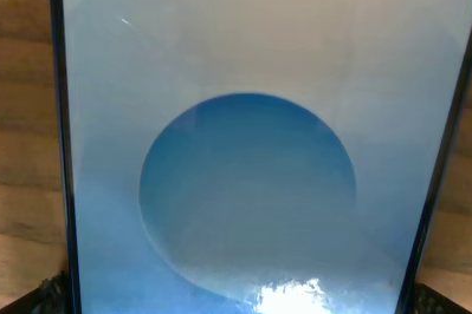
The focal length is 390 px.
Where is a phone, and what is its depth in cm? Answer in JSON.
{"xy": [263, 73], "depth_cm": 6.9}
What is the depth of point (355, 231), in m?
0.080
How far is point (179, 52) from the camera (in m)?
0.067
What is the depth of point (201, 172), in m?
0.076
